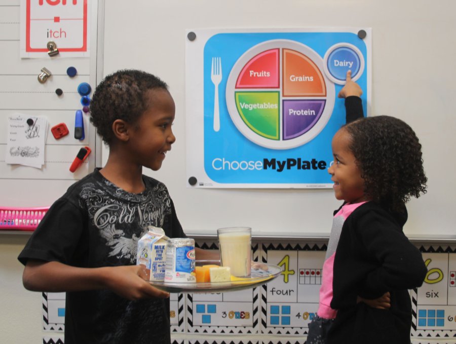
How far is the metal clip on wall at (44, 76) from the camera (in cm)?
149.3
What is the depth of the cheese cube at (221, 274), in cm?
85.1
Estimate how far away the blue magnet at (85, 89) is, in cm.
148.0
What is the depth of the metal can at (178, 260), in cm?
83.0
